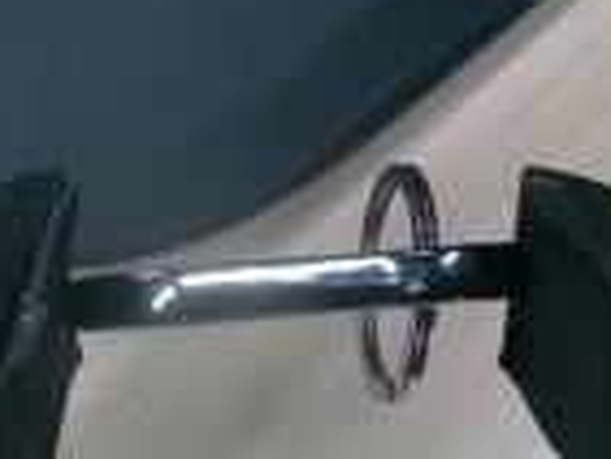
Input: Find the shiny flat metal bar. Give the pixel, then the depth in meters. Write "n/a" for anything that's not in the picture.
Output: x=240, y=292, 0.098 meters
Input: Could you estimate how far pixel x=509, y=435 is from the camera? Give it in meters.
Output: About 0.188 meters.
